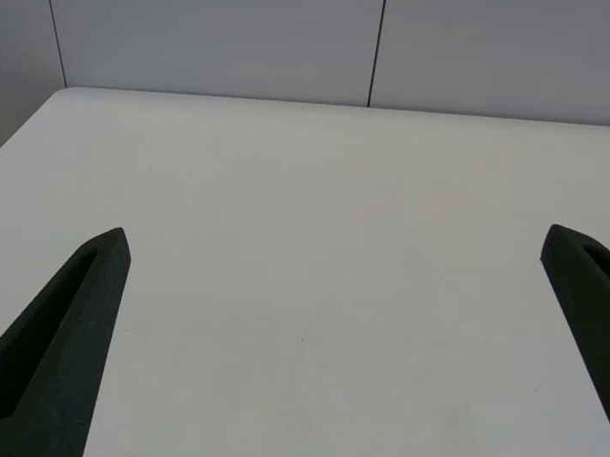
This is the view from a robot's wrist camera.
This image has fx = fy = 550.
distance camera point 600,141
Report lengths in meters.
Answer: 0.704 m.
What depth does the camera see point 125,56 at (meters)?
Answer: 0.705 m.
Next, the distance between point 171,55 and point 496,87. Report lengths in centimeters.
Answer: 41.8 cm.
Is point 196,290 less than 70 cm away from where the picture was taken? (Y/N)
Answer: Y.
